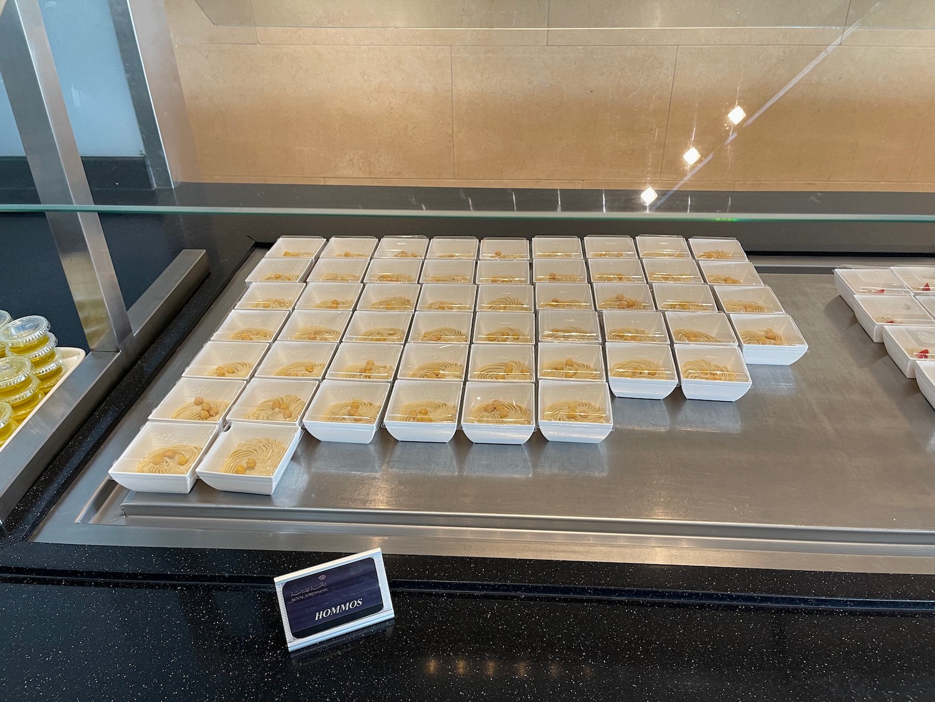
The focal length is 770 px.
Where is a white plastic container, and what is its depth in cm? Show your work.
Position in the image: (161, 443)
Edge pixels: (116, 480), (217, 428)
Span in the image = √((217 − 116)² + (480 − 428)²) = 114 px
Physical span ≈ 12.0 cm
Distance from the camera = focal length × physical span / span in the image = 770 × 12.0 / 114 = 81.1 cm
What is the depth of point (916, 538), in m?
0.75
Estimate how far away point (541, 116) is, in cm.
88.9
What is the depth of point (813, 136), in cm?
82.5
